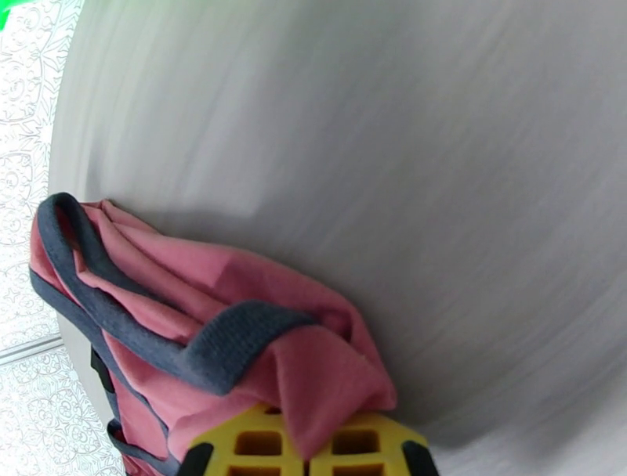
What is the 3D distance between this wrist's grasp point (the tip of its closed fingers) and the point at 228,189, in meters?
0.073

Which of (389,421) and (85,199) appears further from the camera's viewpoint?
(85,199)

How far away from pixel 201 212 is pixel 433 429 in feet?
0.345

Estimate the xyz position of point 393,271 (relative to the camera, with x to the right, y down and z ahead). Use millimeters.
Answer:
(19, 7, 76)

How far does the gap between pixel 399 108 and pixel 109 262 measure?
12.2 cm

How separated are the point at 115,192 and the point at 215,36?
0.115m

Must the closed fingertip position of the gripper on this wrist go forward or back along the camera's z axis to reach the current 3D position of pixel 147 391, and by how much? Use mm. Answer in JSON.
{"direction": "forward", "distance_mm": 22}

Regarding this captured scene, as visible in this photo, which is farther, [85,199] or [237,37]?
[85,199]

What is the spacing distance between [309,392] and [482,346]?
4.1cm

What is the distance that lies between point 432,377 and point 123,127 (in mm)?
180

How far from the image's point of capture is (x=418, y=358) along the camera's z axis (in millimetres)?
76

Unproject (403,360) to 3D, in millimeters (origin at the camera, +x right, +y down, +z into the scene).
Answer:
(23, 30, 79)

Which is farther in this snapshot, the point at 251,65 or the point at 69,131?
the point at 69,131

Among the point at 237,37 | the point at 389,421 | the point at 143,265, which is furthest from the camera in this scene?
the point at 143,265

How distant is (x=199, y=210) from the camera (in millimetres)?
116

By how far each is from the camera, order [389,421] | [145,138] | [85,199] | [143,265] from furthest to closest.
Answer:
[85,199], [145,138], [143,265], [389,421]

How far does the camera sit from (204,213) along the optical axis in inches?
4.49

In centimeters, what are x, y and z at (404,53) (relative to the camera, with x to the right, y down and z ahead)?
(2.1, -4.3, 6.3)

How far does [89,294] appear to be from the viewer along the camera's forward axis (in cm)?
11.0

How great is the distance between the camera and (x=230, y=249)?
0.097m

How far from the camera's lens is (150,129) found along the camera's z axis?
0.425 feet

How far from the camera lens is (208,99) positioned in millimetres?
103

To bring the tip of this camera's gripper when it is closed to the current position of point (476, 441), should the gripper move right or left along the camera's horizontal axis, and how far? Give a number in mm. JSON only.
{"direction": "right", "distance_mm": 43}

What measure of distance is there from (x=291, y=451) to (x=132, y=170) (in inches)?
5.77

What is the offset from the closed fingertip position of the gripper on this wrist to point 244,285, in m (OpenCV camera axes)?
(-0.021, -0.037, 0.004)

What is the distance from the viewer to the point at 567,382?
0.052 meters

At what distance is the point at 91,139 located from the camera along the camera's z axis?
189 millimetres
